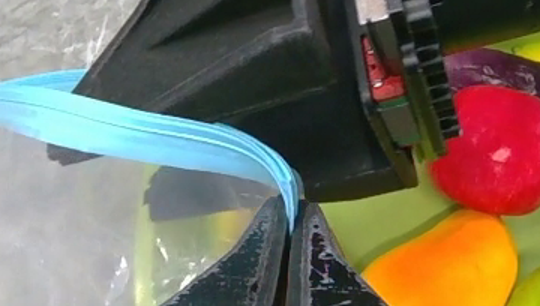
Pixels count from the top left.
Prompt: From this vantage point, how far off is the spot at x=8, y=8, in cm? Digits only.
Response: 46.2

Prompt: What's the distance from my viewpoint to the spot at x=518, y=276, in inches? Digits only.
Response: 14.5

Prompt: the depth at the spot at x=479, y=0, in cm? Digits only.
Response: 16.0

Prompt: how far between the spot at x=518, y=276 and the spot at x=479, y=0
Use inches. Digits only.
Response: 9.9

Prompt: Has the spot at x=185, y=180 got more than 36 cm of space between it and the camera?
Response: no

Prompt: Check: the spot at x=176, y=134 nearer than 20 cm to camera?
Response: yes

